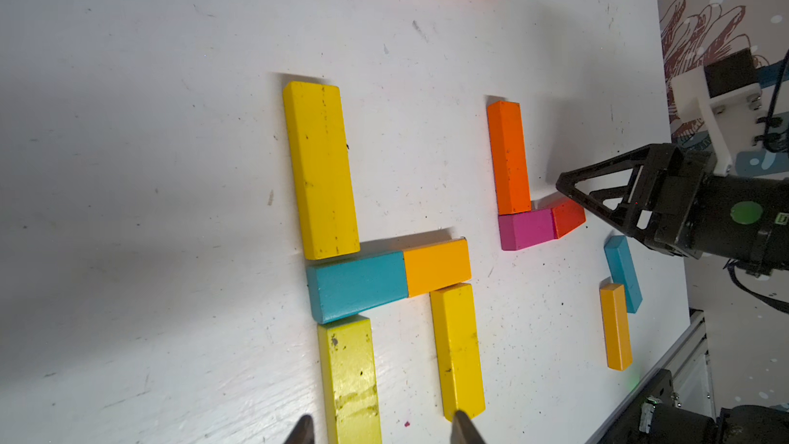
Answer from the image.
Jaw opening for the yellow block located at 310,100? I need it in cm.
3.1

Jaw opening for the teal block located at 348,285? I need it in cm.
2.9

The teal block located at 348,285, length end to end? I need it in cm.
6.2

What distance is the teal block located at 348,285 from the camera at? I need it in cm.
18.5

